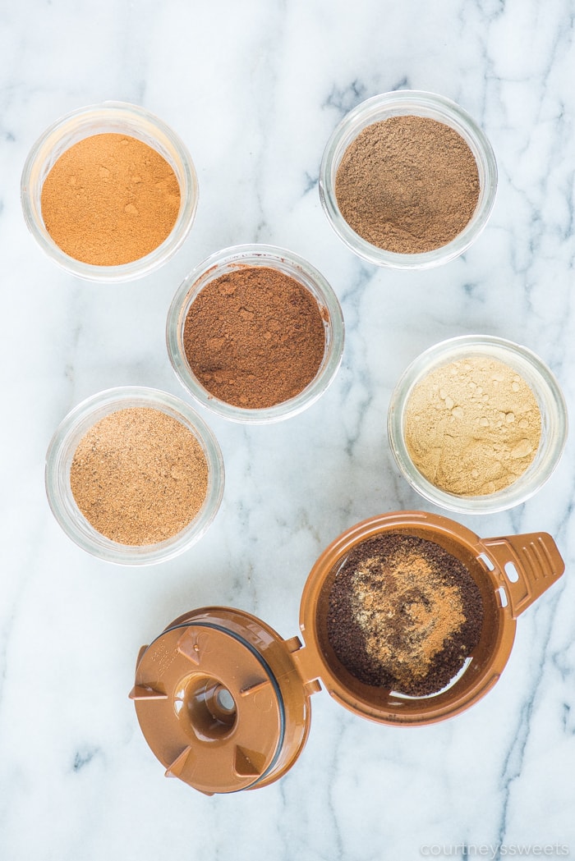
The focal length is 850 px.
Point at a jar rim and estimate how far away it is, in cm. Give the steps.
Location: (90, 126)
Opposite edges: (80, 107), (142, 277)
Size in the image = √((142 - 80)² + (277 - 107)²) = 181 px
Actual size ≈ 4.7 cm
Distance from the camera = focal length · actual size / size in the image = 850 · 4.7 / 181 = 22.1 cm
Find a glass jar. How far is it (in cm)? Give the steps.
Location: (422, 110)
Opposite edges: (400, 89), (419, 268)
Size in the image = √((419 - 400)² + (268 - 89)²) = 180 px
Actual size ≈ 4.7 cm
Distance from the camera = focal length · actual size / size in the image = 850 · 4.7 / 180 = 22.2 cm
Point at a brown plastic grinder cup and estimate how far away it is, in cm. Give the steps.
Location: (272, 680)
Opposite edges: (144, 735), (561, 560)
Size in the image = √((561 - 144)² + (735 - 560)²) = 452 px
Actual size ≈ 11.2 cm
Distance from the camera = focal length · actual size / size in the image = 850 · 11.2 / 452 = 21.1 cm
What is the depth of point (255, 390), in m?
0.217
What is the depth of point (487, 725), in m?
0.236
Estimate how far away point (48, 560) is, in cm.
23.6
